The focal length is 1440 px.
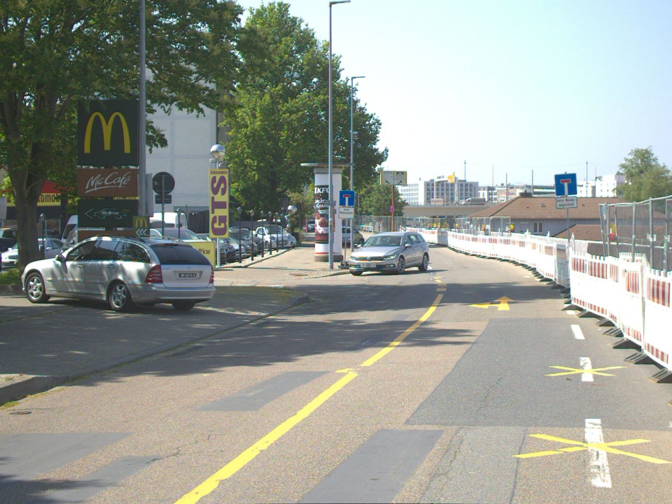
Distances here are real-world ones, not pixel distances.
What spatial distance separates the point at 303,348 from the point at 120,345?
2541 mm

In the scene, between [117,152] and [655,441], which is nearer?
[655,441]

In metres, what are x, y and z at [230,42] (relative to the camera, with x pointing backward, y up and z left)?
(-36.86, 5.33, 2.69)

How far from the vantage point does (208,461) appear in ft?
32.1

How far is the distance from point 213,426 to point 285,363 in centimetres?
560

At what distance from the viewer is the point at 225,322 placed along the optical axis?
982 inches

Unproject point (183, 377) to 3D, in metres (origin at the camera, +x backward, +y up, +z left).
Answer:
(-15.70, -1.36, 1.66)

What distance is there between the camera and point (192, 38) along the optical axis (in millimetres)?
34524

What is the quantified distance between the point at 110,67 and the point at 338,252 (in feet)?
102

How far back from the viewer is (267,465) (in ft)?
31.2

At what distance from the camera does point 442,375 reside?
15.1 metres

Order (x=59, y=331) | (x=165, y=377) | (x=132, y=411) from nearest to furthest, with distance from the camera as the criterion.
(x=132, y=411) < (x=165, y=377) < (x=59, y=331)

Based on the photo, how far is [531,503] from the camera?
8061mm

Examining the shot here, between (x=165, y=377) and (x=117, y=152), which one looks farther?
(x=117, y=152)

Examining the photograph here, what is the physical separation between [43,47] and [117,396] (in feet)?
65.2

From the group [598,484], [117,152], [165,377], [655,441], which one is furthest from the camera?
[117,152]

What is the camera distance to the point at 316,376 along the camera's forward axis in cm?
1546

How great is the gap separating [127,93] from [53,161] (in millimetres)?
2540

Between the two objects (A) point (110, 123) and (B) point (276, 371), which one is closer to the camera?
(B) point (276, 371)

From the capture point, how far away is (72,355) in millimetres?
17850

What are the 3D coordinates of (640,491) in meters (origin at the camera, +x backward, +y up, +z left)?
(-8.52, -1.41, -1.81)

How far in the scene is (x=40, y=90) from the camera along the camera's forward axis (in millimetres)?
33471

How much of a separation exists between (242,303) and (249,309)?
123cm
